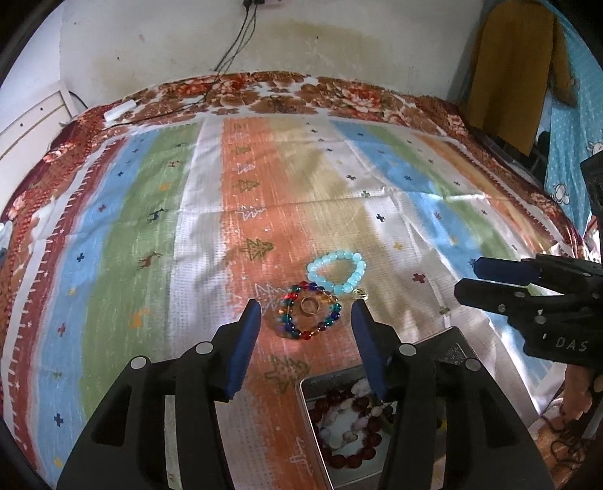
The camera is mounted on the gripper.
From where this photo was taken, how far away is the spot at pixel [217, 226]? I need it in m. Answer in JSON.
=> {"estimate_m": 0.295}
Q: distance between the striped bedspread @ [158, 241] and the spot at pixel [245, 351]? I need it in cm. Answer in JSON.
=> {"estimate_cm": 24.5}
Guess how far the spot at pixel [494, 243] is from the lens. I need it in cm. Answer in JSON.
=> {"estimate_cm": 35.9}
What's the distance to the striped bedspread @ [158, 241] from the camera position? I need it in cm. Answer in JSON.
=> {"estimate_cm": 26.0}
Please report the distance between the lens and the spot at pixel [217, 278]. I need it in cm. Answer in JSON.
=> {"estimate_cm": 24.2}
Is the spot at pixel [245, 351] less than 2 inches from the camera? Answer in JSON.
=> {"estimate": false}
